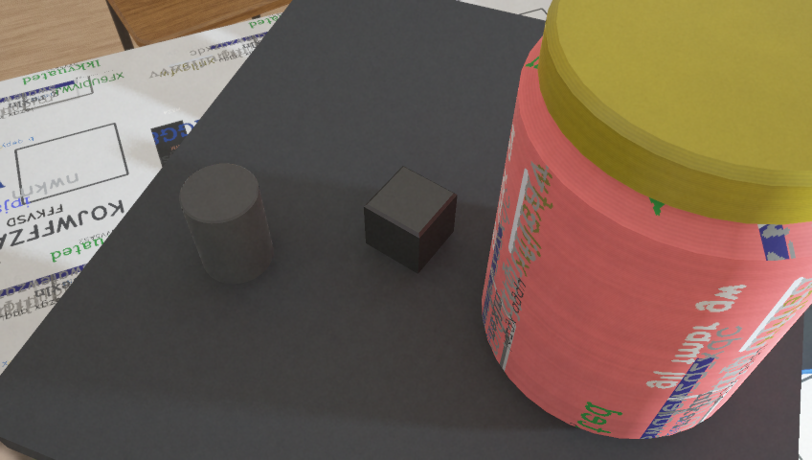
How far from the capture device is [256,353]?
23.6 centimetres

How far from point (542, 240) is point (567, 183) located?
22mm

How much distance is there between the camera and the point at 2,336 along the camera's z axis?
733 mm

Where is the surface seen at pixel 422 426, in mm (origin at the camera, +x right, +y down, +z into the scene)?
(5, 61, 221)

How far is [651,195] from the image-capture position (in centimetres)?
13.9

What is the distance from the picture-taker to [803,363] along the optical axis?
713 millimetres

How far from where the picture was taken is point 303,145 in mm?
293

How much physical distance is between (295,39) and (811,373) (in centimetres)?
63.5

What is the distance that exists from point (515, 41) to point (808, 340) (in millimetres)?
568

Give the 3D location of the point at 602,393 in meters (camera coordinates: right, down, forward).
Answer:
(0.053, 0.044, 0.195)

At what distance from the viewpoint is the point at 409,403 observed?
226mm

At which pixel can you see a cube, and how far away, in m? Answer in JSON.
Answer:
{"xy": [410, 218], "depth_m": 0.241}

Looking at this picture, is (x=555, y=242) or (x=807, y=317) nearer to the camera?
(x=555, y=242)

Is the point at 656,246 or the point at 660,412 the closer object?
the point at 656,246

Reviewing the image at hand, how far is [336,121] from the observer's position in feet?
0.991

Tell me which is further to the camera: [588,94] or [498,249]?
[498,249]

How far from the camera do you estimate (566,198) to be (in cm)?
15.3

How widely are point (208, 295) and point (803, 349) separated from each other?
26.51 inches
